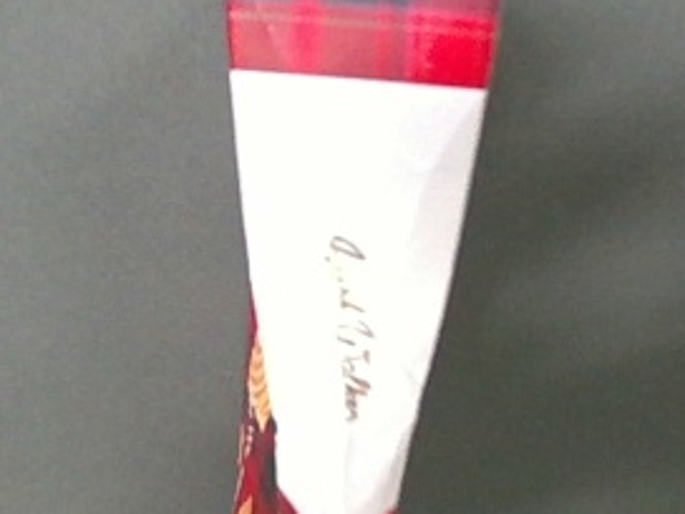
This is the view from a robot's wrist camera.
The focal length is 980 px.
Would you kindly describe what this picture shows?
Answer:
The picture shows a long, tapering white item with handwriting on it, a red plaid-like band at the top and a dark red patterned piece behind its lower left side, all against a plain dark grey-green background.
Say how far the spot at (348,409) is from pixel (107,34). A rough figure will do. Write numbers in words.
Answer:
Fourteen centimetres.
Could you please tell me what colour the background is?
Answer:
The background is a dark grey-green.
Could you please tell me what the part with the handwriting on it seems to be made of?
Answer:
It seems to be made of paper or a thin, paper-like material.
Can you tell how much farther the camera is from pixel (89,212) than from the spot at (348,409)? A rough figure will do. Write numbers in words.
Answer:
Eleven centimetres.
